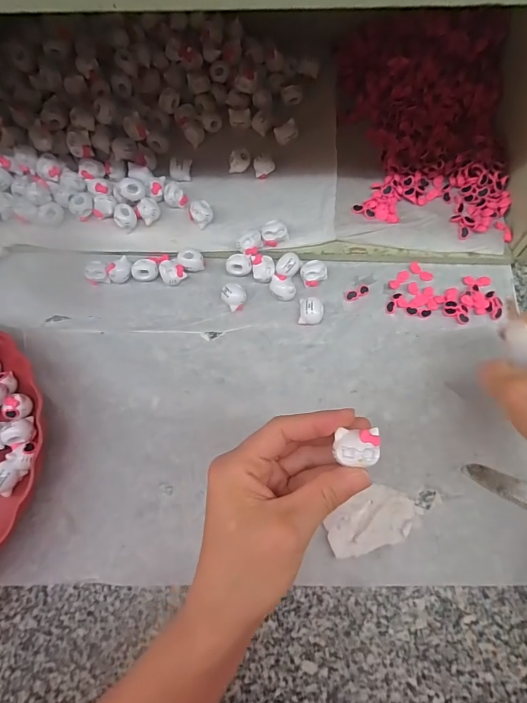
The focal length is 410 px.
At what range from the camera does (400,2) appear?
0.633ft

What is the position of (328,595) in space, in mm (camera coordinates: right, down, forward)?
(49, 183, 312)

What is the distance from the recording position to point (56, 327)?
15.90 inches

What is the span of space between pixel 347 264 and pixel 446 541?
10.23 inches

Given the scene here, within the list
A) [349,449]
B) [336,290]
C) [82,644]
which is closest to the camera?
[349,449]

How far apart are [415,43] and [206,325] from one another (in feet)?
1.243

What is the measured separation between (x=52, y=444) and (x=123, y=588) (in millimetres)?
132

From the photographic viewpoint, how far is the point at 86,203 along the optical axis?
410mm

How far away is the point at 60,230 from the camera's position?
0.414 m

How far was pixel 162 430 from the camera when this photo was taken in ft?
1.176

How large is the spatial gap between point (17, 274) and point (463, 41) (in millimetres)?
524

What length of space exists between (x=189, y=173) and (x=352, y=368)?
0.267m

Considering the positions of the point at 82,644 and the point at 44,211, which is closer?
the point at 82,644

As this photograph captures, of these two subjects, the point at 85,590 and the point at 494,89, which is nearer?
the point at 85,590

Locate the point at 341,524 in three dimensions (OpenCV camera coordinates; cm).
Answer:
(5.9, 13.1, 31.3)

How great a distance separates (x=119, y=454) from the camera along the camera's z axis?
35.2 centimetres

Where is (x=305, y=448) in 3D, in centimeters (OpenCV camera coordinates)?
(2.6, 5.9, 25.2)

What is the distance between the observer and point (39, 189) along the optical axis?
395mm

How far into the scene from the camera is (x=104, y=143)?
1.379ft

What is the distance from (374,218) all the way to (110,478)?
34.1 centimetres

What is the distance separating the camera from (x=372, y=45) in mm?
455

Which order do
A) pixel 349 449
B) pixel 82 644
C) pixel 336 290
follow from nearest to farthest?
1. pixel 349 449
2. pixel 82 644
3. pixel 336 290

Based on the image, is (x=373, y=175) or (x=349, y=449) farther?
(x=373, y=175)
